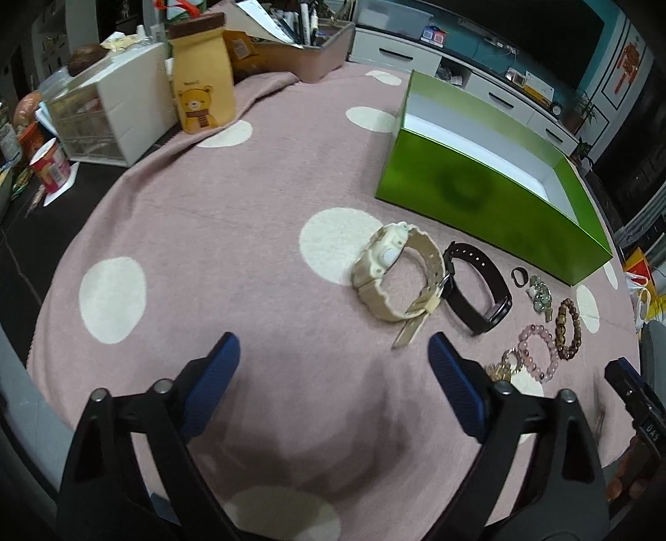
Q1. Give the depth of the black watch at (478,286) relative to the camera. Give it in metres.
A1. 0.187 m or so.

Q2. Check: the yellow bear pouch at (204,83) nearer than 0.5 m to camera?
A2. yes

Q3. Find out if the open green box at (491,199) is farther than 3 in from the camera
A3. yes

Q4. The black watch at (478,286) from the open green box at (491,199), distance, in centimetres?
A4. It's about 7.2 cm.

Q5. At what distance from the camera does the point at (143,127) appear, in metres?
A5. Its depth is about 0.194 m.

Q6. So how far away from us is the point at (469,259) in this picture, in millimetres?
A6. Depth: 192 mm.

